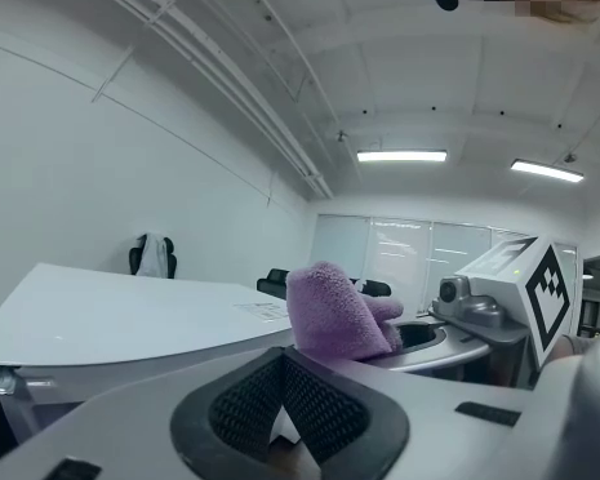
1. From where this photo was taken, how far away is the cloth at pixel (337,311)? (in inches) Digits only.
3.9
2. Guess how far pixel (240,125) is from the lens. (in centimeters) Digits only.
238.9
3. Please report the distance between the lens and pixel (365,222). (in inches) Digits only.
149.6
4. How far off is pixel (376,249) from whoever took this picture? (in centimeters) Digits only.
361.8
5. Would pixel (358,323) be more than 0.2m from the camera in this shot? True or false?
false
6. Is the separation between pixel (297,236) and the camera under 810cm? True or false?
true
